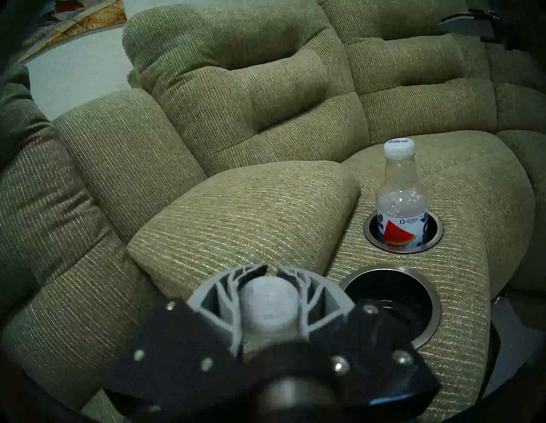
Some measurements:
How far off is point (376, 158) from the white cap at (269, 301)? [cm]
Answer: 65.6cm
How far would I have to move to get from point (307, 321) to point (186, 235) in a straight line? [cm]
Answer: 23.2cm
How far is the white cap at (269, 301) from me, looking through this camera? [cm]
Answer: 9.2cm
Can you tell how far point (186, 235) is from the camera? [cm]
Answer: 27.2cm
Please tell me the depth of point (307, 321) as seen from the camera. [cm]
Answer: 7.8cm
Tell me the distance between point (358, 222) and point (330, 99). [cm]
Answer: 54.7cm
